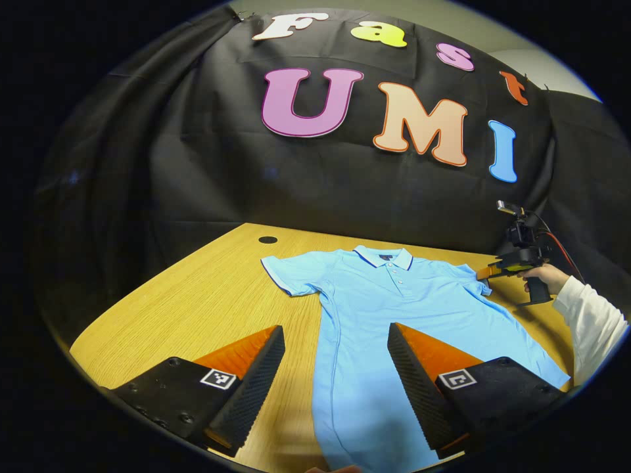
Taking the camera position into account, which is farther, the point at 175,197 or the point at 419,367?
the point at 175,197

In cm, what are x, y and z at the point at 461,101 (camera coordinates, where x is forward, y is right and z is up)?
(45.0, 48.8, 55.3)

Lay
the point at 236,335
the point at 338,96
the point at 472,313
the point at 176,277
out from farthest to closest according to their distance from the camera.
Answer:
the point at 338,96 → the point at 176,277 → the point at 472,313 → the point at 236,335

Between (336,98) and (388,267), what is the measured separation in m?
0.58

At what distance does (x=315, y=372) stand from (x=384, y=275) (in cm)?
28.9

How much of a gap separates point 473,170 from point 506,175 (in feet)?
0.57

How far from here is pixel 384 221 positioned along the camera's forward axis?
0.63 m

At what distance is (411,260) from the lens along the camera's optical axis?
0.50m

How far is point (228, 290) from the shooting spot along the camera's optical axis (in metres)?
0.33

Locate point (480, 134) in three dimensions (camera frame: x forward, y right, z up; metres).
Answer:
(0.483, 0.565, 0.423)

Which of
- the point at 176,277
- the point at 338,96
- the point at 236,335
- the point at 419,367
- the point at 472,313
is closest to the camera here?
the point at 419,367

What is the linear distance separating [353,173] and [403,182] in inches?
6.21

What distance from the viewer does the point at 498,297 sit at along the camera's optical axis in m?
0.32

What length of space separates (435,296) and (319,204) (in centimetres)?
43.7

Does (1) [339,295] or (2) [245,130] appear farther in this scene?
(2) [245,130]

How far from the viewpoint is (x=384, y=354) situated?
21.1cm

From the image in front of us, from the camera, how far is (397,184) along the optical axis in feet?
1.93

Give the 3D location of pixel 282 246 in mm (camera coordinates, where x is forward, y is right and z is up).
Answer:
(545, -86, -28)

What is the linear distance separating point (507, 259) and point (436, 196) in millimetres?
364

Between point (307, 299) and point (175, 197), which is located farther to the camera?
point (175, 197)

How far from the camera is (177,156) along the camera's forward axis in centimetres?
57.0

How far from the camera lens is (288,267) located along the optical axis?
0.42m

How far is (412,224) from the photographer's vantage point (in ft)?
2.04
